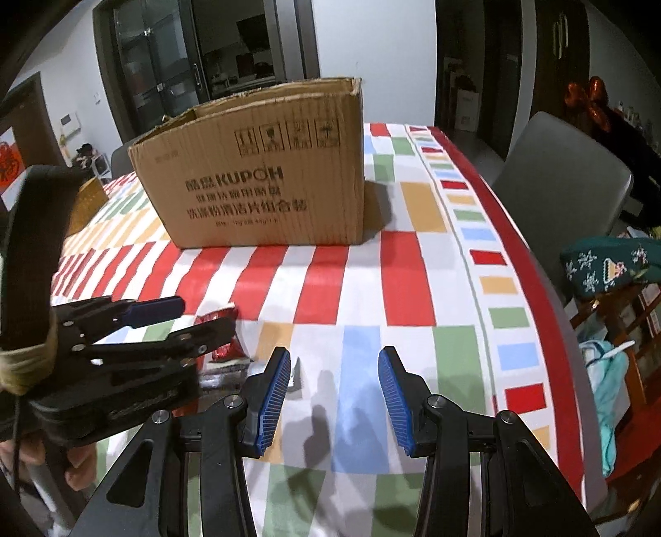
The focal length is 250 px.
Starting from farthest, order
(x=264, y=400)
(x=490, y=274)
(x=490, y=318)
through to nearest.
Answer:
(x=490, y=274), (x=490, y=318), (x=264, y=400)

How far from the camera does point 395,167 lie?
361 millimetres

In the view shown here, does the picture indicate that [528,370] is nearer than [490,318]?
Yes

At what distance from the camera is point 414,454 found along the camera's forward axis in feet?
0.203

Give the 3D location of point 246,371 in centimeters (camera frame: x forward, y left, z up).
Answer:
(16.5, 6.2, -6.1)

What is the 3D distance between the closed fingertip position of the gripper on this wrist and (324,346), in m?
0.059

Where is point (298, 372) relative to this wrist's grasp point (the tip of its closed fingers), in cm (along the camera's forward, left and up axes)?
(4.6, 2.7, -2.7)

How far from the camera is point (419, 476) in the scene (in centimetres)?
12.0

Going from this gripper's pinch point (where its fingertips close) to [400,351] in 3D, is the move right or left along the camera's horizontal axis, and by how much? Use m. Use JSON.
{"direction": "right", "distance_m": 0.048}

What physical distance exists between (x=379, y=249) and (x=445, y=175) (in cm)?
20.6

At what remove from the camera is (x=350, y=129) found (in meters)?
0.157

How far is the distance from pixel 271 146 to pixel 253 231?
97 millimetres

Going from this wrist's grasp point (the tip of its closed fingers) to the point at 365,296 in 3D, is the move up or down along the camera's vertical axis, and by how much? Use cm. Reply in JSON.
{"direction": "up", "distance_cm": 2.6}

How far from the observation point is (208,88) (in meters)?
1.078

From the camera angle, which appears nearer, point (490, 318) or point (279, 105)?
point (279, 105)

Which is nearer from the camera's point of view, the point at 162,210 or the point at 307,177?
the point at 307,177

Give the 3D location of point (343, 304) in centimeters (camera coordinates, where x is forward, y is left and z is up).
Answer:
(21.0, -0.8, -1.6)

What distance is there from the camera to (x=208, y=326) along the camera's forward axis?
0.138 metres

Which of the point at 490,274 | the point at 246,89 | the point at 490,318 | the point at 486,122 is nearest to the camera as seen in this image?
the point at 490,318

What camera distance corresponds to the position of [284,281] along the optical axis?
0.759 ft

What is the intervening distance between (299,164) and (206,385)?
0.180 metres

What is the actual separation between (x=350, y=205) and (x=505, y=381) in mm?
191

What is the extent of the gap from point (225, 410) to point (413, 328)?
155mm

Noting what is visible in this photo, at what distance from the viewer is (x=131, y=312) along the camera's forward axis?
13.6 cm

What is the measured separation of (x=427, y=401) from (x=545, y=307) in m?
0.203

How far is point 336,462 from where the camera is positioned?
133mm

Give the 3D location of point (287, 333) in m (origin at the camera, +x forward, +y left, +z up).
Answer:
(0.196, 0.037, -0.039)
